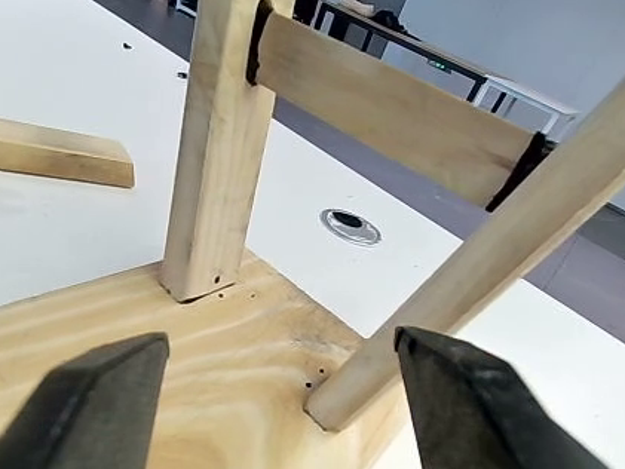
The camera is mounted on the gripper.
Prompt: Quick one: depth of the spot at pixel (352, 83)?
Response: 15.9 centimetres

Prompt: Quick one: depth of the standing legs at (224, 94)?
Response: 17.2 centimetres

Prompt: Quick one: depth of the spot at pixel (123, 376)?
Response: 7.4 centimetres

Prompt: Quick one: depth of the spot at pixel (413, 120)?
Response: 15.2 centimetres

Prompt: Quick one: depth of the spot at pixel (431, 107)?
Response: 14.9 centimetres

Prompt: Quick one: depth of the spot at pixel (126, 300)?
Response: 19.9 centimetres

